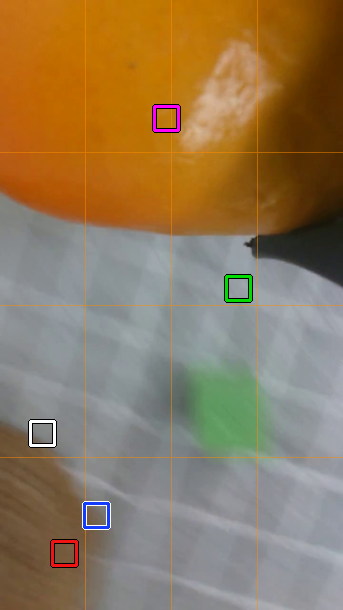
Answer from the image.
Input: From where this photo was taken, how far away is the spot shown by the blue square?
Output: 10.1 inches
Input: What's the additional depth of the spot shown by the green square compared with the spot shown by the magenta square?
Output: 7.2 inches
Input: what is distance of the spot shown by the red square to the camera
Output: 8.3 inches
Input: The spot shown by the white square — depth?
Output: 10.4 inches
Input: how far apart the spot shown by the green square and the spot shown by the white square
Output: 5.8 inches
